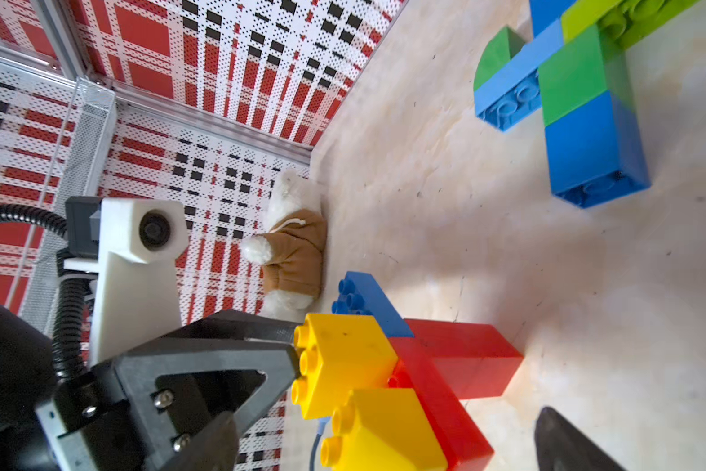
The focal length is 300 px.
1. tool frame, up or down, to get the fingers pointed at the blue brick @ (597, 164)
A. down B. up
B. up
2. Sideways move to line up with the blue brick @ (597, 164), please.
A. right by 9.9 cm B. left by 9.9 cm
A. right by 9.9 cm
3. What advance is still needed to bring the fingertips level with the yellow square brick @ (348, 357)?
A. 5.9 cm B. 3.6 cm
B. 3.6 cm
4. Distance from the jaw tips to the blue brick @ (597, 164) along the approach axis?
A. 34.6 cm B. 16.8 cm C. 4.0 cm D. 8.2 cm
D. 8.2 cm
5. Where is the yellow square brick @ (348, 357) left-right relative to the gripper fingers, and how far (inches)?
Left by 0.6 in.
